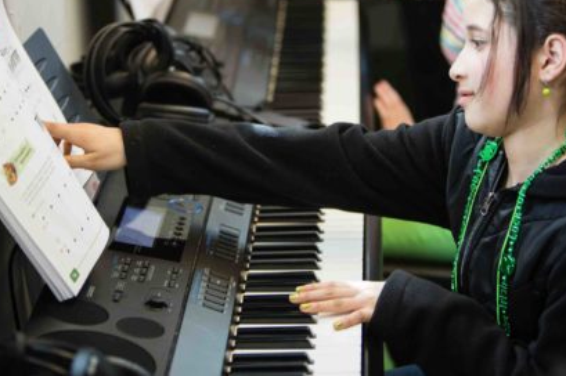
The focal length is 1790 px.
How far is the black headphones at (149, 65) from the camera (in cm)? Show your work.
Opposite edges: (76, 73), (220, 73)
Actual size ≈ 18.9 cm
Size in pixels = 220 - 76 = 144 px
Distance from the camera = focal length · actual size / size in pixels = 1790 · 18.9 / 144 = 234.9 cm
